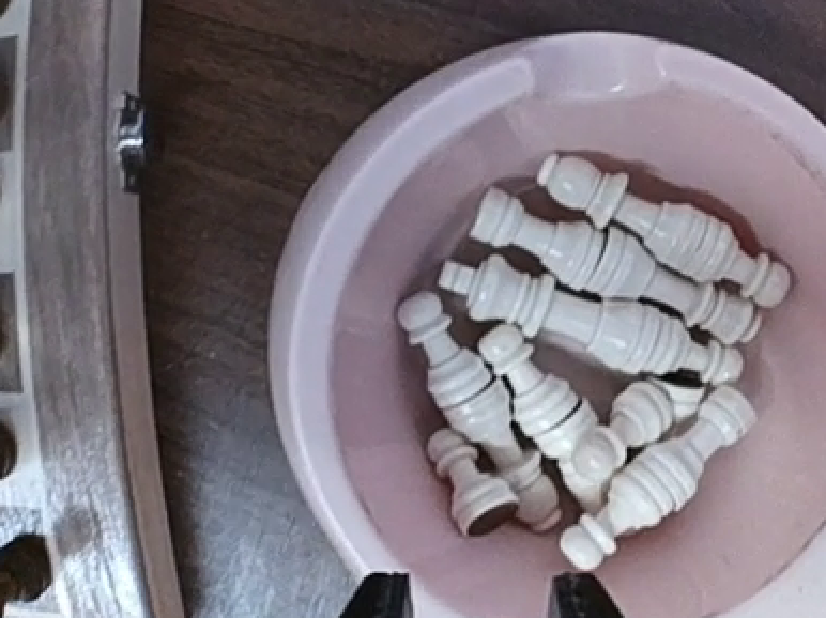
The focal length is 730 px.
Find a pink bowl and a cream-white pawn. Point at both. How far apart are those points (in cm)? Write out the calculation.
Pink bowl: pixel (807, 552), depth ≈ 14.0 cm
Cream-white pawn: pixel (694, 242), depth ≈ 17.0 cm
Gap across the image ≈ 7.3 cm
Depth gap = 17.0 - 14.0 = 3.0 cm
Distance = √(gap across the image² + depth gap²) = √(7.3² + 3.0²) = 7.9 cm
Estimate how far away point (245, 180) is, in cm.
18.6
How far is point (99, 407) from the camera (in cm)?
15.7
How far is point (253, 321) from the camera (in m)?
0.18
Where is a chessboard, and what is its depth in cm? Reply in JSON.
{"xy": [52, 264], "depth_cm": 15.8}
